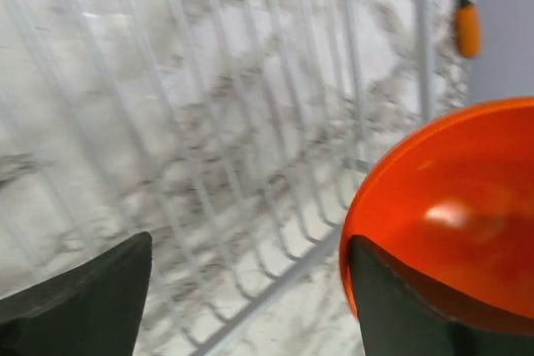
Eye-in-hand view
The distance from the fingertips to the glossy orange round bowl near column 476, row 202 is 3.8in.
